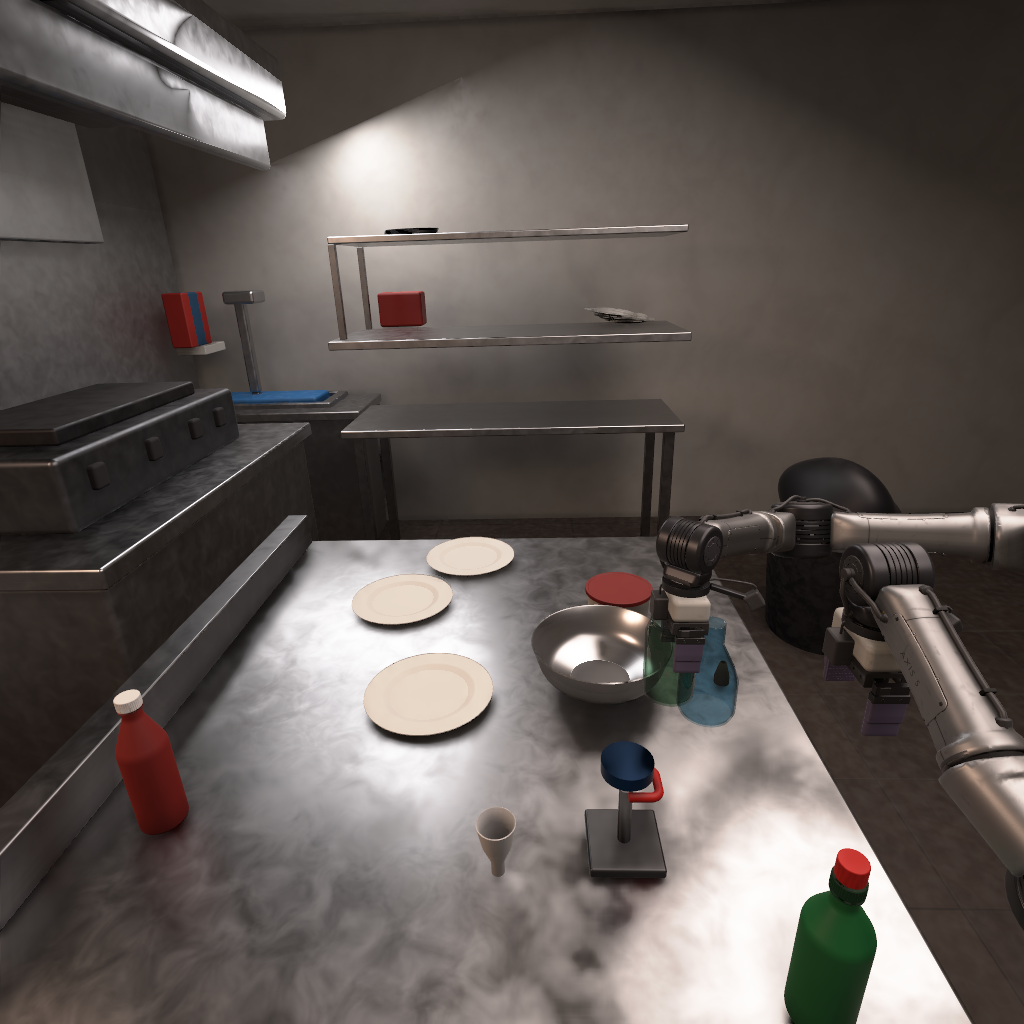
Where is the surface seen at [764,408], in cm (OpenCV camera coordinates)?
(161.5, -66.2, 398.1)

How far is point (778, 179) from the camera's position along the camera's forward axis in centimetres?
350.1

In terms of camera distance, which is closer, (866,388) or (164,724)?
(164,724)

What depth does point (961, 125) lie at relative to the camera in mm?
3374

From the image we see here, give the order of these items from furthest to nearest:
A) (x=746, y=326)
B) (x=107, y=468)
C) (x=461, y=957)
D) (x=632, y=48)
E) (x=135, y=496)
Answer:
(x=746, y=326) > (x=632, y=48) > (x=135, y=496) > (x=107, y=468) > (x=461, y=957)

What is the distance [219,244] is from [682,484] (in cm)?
326.5

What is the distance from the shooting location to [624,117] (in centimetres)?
341.8

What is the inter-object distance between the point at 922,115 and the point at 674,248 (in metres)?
1.428

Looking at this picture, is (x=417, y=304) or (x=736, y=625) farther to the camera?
(x=417, y=304)

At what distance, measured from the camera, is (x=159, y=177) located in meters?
3.614

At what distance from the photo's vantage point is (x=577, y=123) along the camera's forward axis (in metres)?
3.437

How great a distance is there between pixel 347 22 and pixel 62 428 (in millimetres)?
2838

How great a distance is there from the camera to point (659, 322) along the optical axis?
322.6 centimetres

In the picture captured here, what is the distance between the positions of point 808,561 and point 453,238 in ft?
6.692

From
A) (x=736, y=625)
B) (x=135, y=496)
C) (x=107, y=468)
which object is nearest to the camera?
(x=736, y=625)

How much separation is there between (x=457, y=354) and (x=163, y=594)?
101.45 inches

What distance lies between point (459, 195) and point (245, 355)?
1574mm

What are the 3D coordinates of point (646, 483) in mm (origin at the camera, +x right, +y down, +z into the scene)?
(781, -166, 3615)

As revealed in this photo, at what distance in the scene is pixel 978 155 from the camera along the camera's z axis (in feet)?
11.229

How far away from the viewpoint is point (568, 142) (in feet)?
11.391

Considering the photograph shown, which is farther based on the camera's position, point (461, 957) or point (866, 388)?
point (866, 388)

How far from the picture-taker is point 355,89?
341.6 cm

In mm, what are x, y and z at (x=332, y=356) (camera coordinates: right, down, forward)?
(-1142, -989, 3960)
